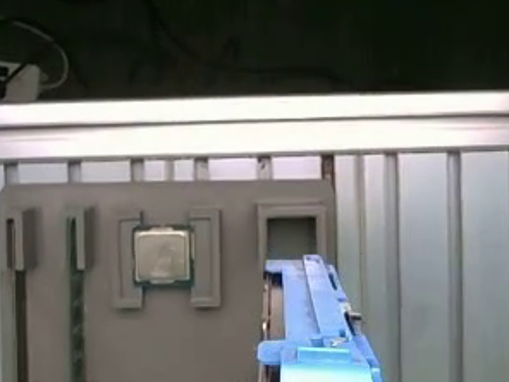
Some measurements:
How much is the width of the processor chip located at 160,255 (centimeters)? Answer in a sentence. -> The span of the processor chip located at 160,255 from edge to edge is 3.5 cm.
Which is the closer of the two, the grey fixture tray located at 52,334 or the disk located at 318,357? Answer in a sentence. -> Weighing the grey fixture tray located at 52,334 against the disk located at 318,357 for camera distance, the nearer is the disk.
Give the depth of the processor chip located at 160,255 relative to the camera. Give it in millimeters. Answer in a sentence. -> The processor chip located at 160,255 sits 408 mm from the camera.
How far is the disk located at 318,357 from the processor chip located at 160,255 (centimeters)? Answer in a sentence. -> In the real scene, the disk located at 318,357 and the processor chip located at 160,255 are separated by 28.2 cm, point to point.
